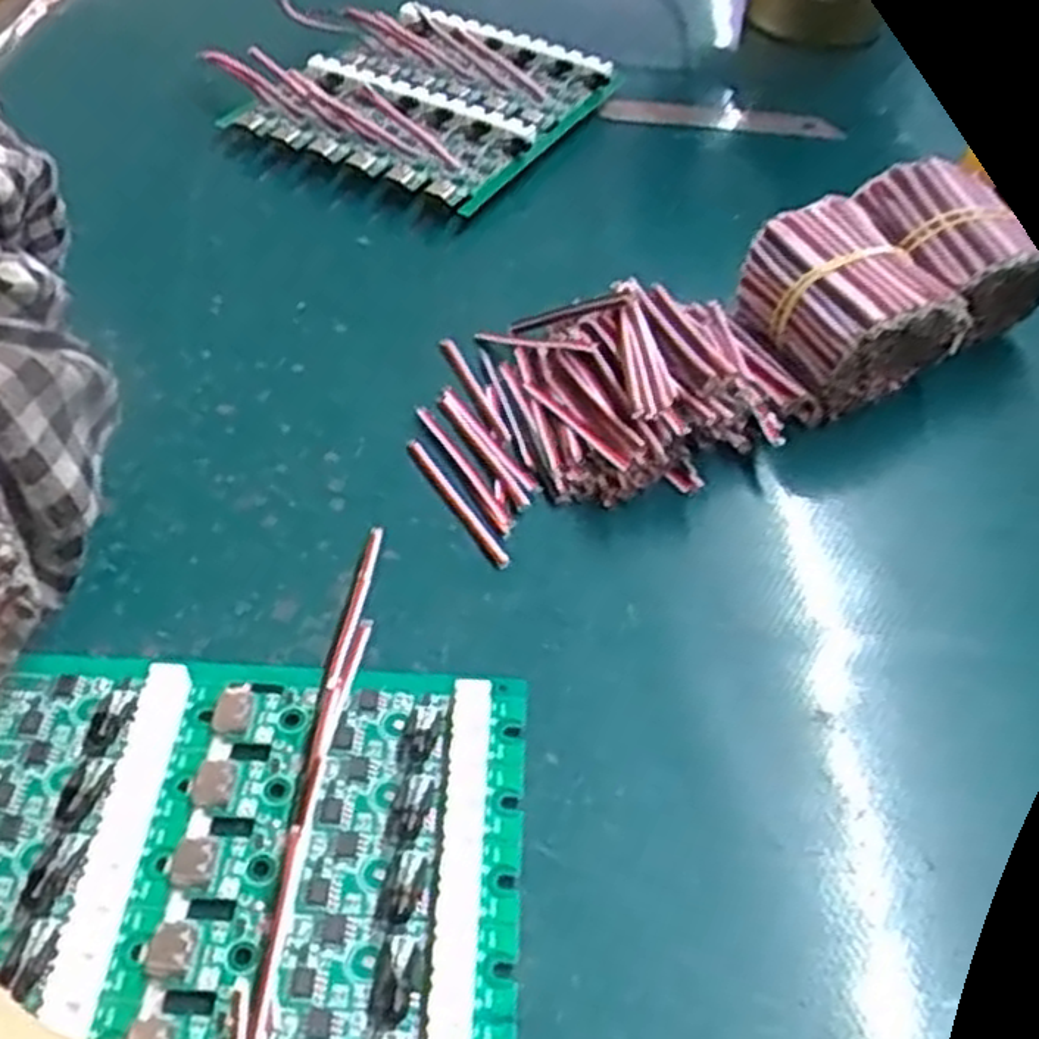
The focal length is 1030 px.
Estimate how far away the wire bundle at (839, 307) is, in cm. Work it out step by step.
Edge pixels: (777, 214), (900, 387)
Physical size: about 5.9 cm
Apparent size = sqrt((900 - 777)^2 + (387 - 214)^2) = 212 px
Distance = focal length * physical size / apparent size = 1030 * 5.9 / 212 = 28.7 cm
